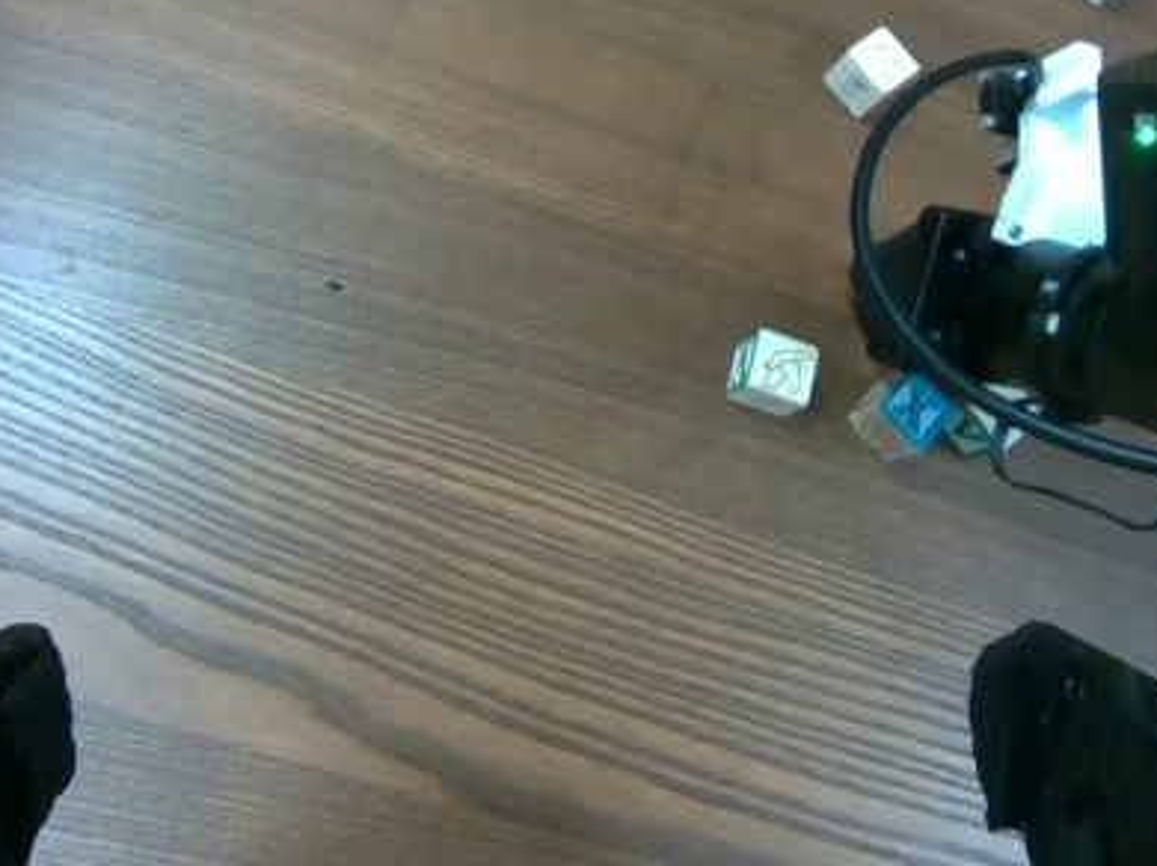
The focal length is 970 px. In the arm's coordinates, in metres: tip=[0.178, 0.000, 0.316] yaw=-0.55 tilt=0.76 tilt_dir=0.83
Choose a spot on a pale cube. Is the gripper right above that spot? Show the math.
Pale cube: at (778, 363)
Where the gripper would land: (399, 632)
Gap right in the picture ≈ 0.166 m
Gap up in the picture ≈ 0.118 m
Picture right, in the arm's axes = (cos(yaw), sin(yaw)) = (cos(-0.55), sin(-0.55)) = (0.853, -0.523)
Picture up, in the arm's axes = (-sin(yaw), cos(yaw)) = (0.523, 0.853)
Move = gap right × picture right + gap up × picture up = 0.166 × (0.853, -0.523) + 0.118 × (0.523, 0.853) = (0.203, 0.014) m
Goal = tip + move = (0.178, 0.000) + (0.203, 0.014) = (0.381, 0.014) m
Length of the move = √(0.203² + 0.014²) = 0.203 m
Lined up (within 0.02 m)? 0.203 ≥ 0.02, so no
